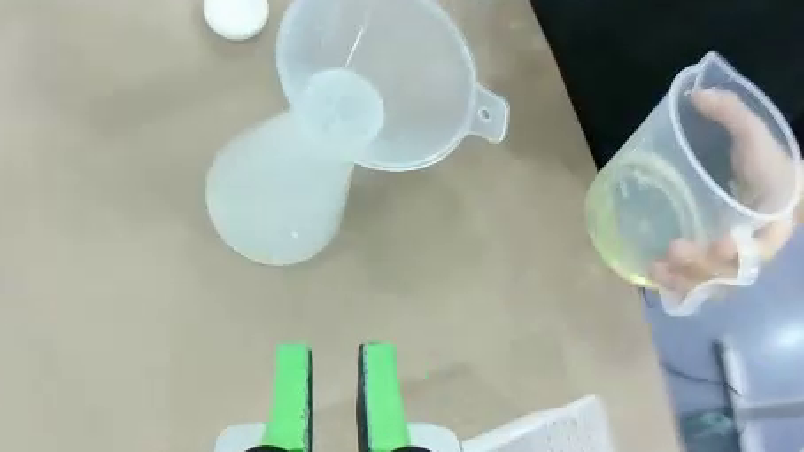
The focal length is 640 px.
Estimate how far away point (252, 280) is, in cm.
46.5
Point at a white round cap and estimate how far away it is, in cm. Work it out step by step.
Location: (234, 4)
Edge pixels: (204, 7), (268, 7)
Apparent size = 268 - 204 = 64 px
Physical size ≈ 5.4 cm
Distance from the camera = focal length * physical size / apparent size = 640 * 5.4 / 64 = 54.0 cm
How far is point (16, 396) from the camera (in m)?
0.395
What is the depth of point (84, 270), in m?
0.432
